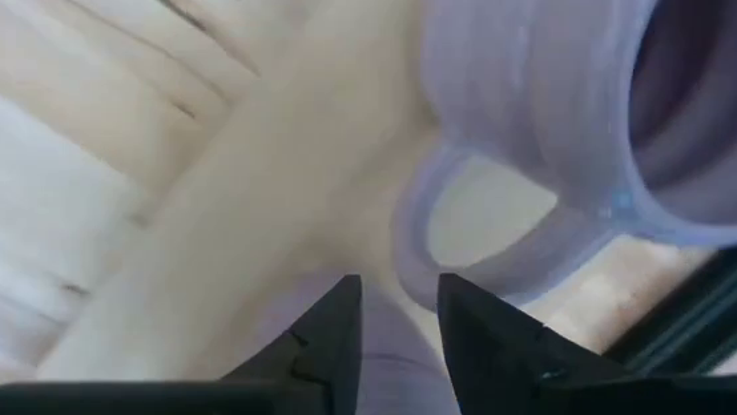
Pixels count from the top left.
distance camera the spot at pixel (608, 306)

31 cm

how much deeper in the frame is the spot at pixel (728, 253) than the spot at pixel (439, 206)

10 cm

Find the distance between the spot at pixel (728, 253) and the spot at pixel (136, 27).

39 cm

